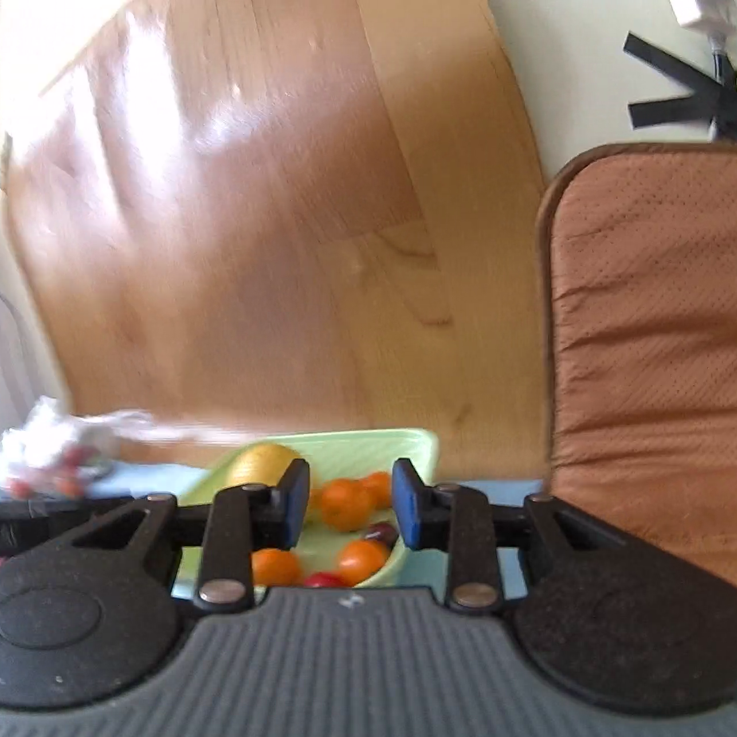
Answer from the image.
Panning which way, left or right, would be a mistake if you want the brown cushion at pixel (681, 254) centred in the shot?
Answer:
left
Ignoring the half of the frame that the part of the brown cushion at pixel (681, 254) is missing from, which half remains to look at, left or right?
Answer:
right
